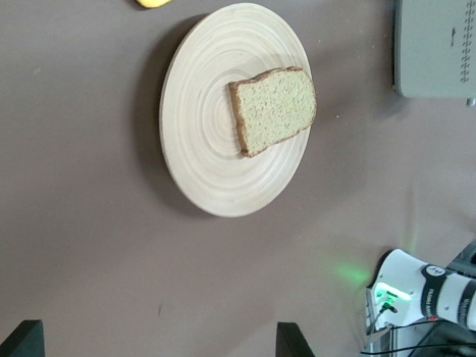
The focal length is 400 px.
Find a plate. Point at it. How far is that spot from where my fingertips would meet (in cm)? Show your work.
Where the fingertips would meet: pixel (159, 345), depth ≈ 16.4 cm
Plate: pixel (244, 41), depth ≈ 55.7 cm
Forward = object depth − fingertip depth = 55.7 − 16.4 = 39.3 cm
Right of the fingertips ≈ 9.4 cm
Down from the fingertips ≈ -28.1 cm
Distance = √(forward² + right² + down²) = √(39.3² + 9.4² + (-28.1)²) = 49.2 cm
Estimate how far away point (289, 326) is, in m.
0.141
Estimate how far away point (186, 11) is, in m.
0.525
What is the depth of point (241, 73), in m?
0.579
